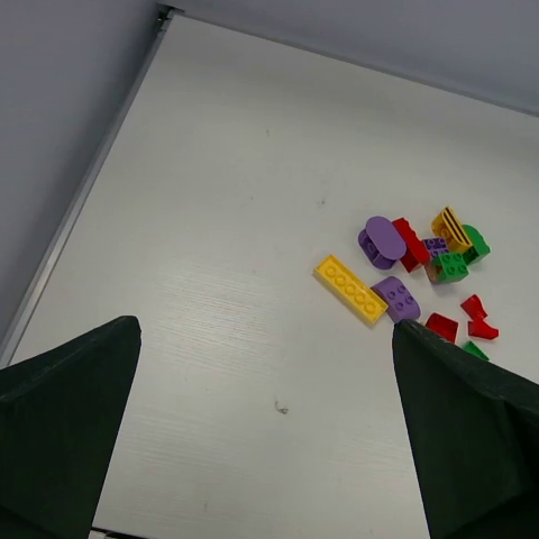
If the robot's rightward approach in the camera view was meant to end in line with the long yellow brick seen at (350, 289), which error did it make, overshot or stopped short? stopped short
To approach the purple brick seen at (399, 299) from its side facing away from the gripper, should you come in from the left or right, in the camera's view? right
